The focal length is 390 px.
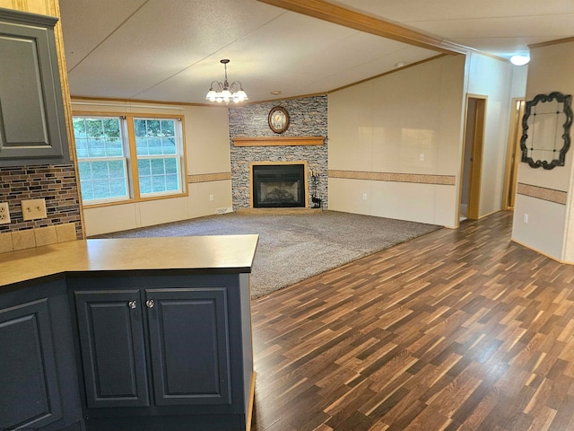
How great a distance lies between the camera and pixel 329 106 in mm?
7895

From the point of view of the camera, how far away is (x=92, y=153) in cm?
649

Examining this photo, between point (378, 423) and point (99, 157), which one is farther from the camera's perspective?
point (99, 157)

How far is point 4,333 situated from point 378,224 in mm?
5781

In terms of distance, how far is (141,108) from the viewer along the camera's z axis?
22.6 ft

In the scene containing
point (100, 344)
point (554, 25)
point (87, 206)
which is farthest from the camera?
point (87, 206)

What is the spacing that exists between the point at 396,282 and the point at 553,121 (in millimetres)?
2791

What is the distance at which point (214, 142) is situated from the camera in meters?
8.12

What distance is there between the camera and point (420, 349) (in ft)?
9.05

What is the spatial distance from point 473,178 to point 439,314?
4380 mm

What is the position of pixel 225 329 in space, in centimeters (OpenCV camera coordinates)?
(-31, 57, 192)

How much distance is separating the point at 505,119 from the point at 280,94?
4237 mm

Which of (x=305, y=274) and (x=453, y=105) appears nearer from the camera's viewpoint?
(x=305, y=274)

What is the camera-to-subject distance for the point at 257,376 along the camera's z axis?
2482 millimetres

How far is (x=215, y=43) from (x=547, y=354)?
3948 millimetres

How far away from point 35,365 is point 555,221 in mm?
5274

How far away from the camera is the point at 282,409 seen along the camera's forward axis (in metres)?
2.18

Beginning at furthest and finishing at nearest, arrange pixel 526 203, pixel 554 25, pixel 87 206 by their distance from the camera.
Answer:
pixel 87 206 → pixel 526 203 → pixel 554 25

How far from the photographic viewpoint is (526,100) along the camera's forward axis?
5.03 meters

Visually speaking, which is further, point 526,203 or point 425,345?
point 526,203

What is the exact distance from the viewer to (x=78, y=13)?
9.52 feet

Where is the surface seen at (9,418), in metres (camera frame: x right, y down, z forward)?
(-1.29, 0.94, 1.79)

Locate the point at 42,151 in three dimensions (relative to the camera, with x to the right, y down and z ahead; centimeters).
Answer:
(-125, -33, 198)
